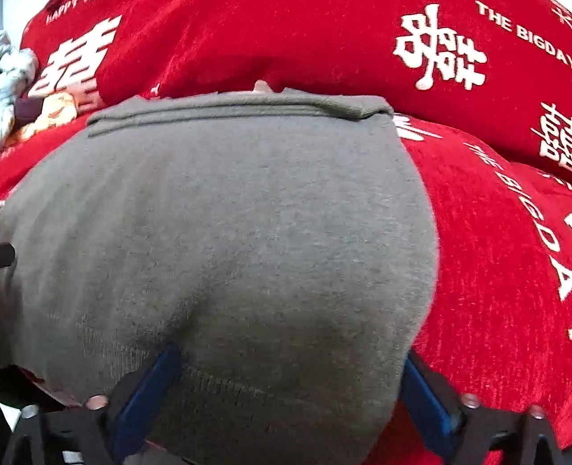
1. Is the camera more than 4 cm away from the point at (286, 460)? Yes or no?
yes
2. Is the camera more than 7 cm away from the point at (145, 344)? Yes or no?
yes
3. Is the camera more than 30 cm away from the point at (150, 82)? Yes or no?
yes
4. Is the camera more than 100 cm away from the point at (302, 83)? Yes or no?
no
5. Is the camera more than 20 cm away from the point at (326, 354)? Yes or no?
no
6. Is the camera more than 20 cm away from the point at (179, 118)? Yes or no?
yes
